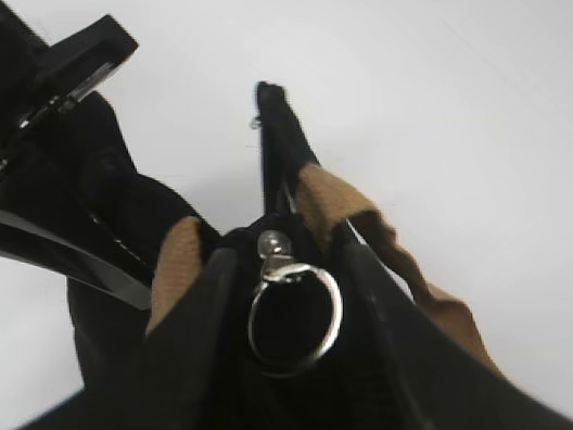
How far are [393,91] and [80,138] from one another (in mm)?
287

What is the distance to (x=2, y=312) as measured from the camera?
1.120 feet

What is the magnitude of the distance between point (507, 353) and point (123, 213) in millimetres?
249

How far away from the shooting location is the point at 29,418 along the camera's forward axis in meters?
0.314

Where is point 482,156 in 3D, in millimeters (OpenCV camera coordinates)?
(147, -44, 397)

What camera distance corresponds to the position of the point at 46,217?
186 millimetres

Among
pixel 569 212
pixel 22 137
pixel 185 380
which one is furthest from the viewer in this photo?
pixel 569 212

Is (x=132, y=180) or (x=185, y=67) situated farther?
(x=185, y=67)

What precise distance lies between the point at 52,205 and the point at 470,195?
28.7 centimetres

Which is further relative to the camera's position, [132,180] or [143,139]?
[143,139]

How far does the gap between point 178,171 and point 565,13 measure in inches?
14.79

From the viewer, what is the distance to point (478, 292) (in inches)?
13.61

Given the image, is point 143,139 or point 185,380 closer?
point 185,380

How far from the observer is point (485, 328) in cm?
33.5

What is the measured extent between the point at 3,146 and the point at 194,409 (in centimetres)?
14.9

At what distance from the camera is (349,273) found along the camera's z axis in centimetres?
10.5

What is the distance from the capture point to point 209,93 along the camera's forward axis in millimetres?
420

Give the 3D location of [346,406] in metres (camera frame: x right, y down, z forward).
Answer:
(0.012, 0.036, 0.104)

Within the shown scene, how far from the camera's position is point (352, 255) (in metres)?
0.112

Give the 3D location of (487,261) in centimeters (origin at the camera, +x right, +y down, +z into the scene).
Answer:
(13.4, 3.1, 35.6)

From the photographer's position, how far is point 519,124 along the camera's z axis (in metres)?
0.414

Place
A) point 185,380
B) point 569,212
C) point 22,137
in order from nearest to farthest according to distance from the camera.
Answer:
point 185,380 → point 22,137 → point 569,212

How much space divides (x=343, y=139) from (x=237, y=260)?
303 millimetres
